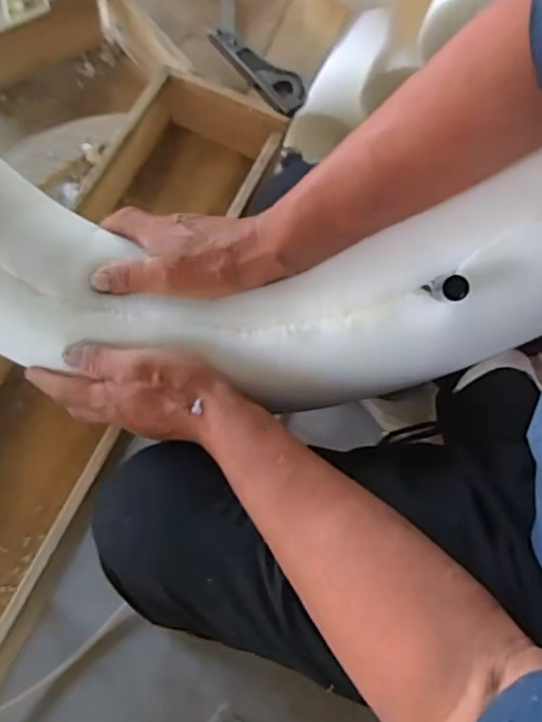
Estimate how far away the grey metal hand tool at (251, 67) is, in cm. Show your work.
Edge pixels: (217, 28), (298, 109)
Actual size parallel to the image plane ≈ 14.2 cm
Size in the image = √((298 − 217)² + (109 − 28)²) = 115 px
Focal length ≈ 610 px
Distance = focal length × actual size ÷ size in the image = 610 × 14.2 ÷ 115 = 75.3 cm
